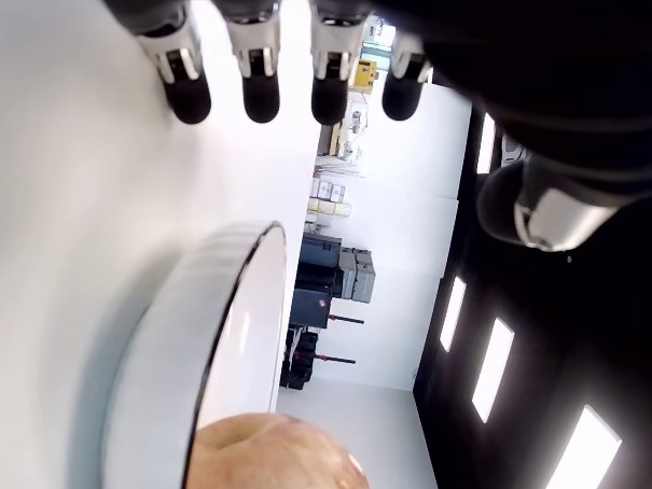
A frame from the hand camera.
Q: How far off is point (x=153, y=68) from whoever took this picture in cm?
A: 11.7cm
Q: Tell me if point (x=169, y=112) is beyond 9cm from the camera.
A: yes
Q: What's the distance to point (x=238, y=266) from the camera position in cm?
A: 11.7cm
